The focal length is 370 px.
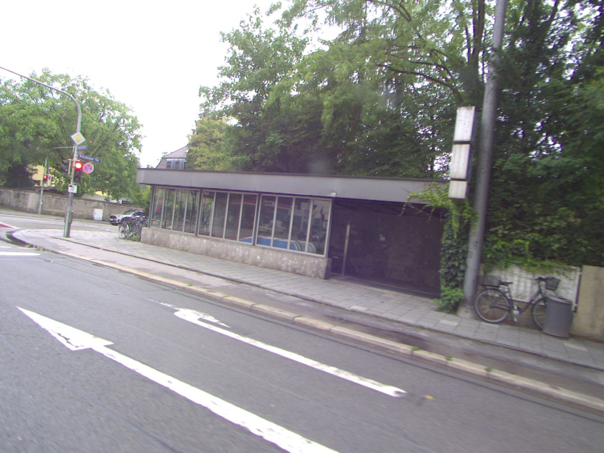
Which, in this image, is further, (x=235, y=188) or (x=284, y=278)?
(x=235, y=188)

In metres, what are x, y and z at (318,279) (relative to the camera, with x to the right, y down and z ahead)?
(0.50, 1.53, 11.23)

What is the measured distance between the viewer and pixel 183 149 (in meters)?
61.2

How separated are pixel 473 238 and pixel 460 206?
75 centimetres

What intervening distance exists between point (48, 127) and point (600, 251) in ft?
113

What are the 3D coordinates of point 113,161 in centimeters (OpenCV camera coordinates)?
(-1942, -647, 3820)

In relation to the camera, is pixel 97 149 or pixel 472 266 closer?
pixel 472 266

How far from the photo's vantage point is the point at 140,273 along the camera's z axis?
9.21m

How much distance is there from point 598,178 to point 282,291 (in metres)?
6.95

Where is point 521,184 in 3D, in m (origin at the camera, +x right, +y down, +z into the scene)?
(4.93, -0.91, 8.49)

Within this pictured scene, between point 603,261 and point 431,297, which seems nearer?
point 603,261

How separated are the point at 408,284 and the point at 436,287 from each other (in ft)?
3.95

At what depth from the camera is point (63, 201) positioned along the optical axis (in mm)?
33056

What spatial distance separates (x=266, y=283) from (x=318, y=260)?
2.41 meters

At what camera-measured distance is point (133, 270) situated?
30.8ft

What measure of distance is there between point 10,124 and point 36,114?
3.04m

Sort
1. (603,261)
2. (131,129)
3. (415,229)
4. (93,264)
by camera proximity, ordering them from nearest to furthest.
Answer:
(603,261) < (93,264) < (415,229) < (131,129)

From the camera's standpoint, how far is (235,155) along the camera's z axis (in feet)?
56.7

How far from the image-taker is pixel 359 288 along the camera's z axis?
34.4 feet

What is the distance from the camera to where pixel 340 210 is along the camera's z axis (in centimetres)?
1560

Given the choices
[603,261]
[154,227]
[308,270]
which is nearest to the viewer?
[603,261]

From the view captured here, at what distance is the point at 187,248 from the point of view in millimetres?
14385

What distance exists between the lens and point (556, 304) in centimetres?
747
